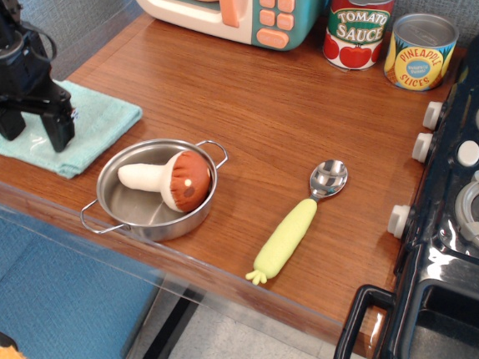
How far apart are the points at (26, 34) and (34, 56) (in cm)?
2.0
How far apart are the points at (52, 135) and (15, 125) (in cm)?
6.0
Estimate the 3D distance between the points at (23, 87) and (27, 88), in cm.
0.5
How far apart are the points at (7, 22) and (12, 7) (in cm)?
1.3
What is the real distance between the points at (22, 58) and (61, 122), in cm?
6.4
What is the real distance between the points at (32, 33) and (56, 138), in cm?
9.5
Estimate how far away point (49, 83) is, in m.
0.458
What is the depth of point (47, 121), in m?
0.455
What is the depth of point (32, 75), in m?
0.449
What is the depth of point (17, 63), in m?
0.428
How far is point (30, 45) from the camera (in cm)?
43.8
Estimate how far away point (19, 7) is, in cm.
42.6
